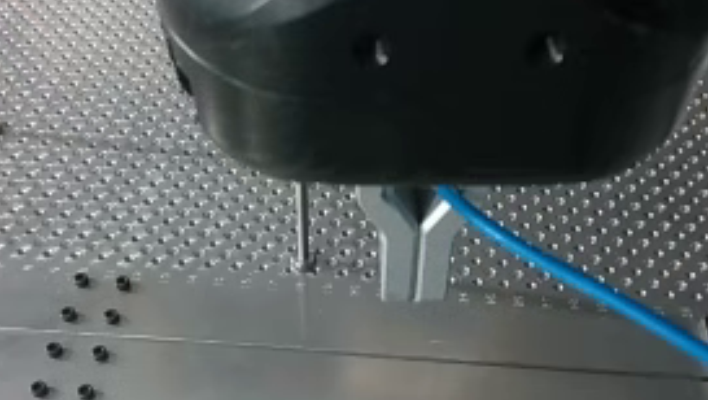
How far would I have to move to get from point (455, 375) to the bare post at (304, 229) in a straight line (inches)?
Approx. 5.8 in.
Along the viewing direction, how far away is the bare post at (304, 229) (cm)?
Approx. 56.7 cm.
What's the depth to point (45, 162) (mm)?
Approx. 659 mm.
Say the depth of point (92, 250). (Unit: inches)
Approx. 23.4 in.
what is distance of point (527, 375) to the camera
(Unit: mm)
Approx. 528 mm.
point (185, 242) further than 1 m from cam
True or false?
False.
